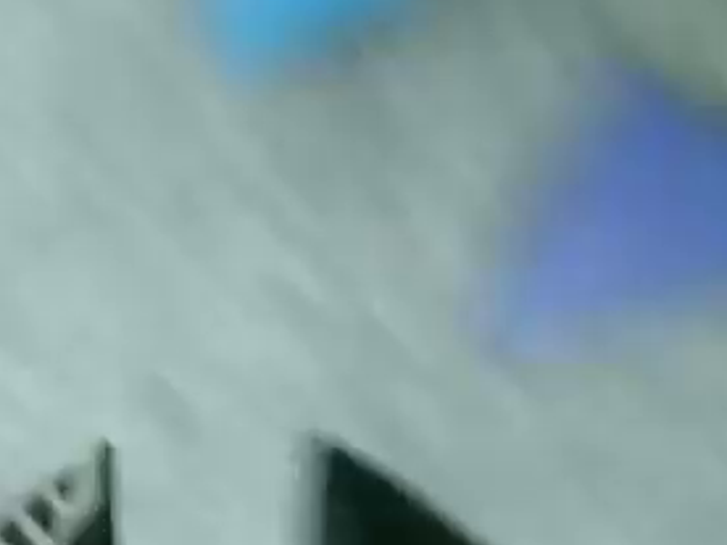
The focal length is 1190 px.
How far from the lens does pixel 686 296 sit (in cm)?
18.9

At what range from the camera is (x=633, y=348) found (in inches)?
7.58

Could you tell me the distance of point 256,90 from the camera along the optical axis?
181mm

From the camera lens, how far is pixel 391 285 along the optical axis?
0.189 meters

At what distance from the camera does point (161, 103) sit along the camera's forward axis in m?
0.180

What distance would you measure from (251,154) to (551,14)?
0.049 meters

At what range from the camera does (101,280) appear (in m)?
0.187

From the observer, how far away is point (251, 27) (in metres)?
0.175

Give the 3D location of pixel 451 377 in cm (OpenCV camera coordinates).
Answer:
(1.4, 1.7, 19.3)

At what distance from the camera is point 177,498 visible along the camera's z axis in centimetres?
19.7

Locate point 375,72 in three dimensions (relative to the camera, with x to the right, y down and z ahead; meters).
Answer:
(0.002, -0.030, 0.181)

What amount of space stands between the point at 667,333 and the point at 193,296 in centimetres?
7.3

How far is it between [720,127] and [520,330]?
1.64 inches

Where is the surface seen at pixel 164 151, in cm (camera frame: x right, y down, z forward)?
(-3.0, -1.9, 18.2)

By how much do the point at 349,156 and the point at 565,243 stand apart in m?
0.035

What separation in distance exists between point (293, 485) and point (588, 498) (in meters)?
0.047

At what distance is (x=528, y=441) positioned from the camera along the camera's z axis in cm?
19.6
